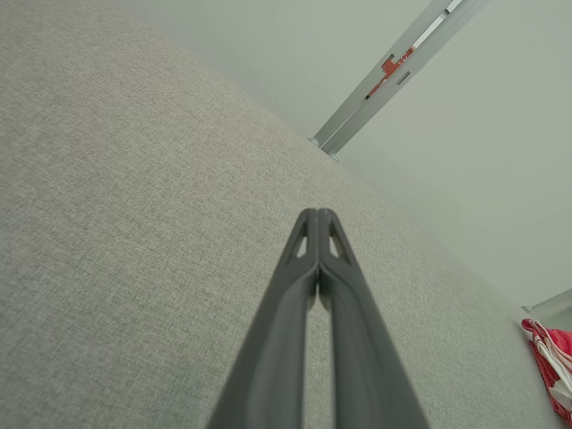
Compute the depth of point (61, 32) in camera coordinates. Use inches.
It's roughly 10.4 in from the lens.

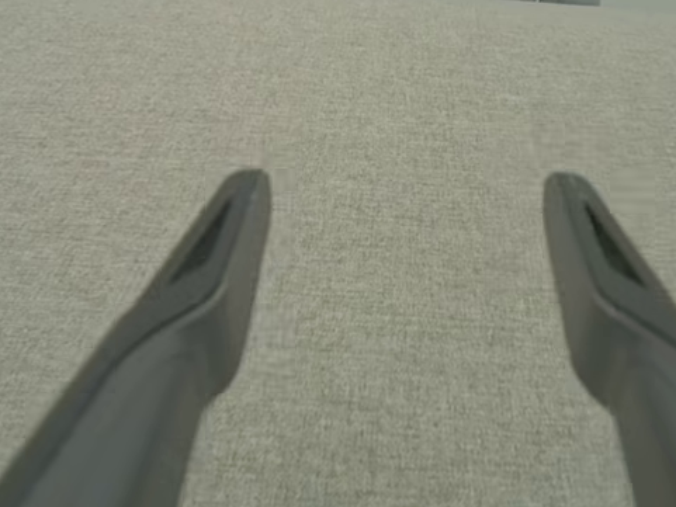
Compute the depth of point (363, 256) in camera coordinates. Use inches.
It's roughly 8.7 in from the lens.

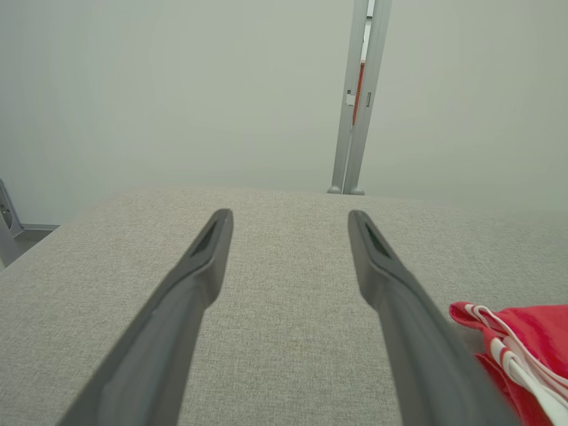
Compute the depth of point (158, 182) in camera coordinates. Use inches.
It's roughly 33.0 in from the lens.

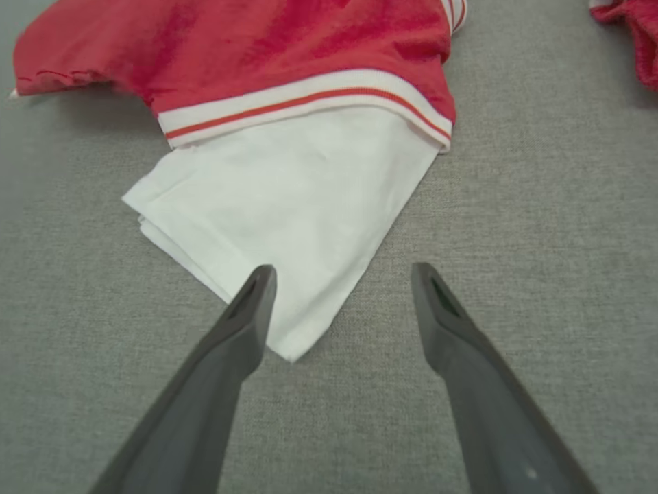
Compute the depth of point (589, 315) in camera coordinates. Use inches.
It's roughly 4.9 in from the lens.

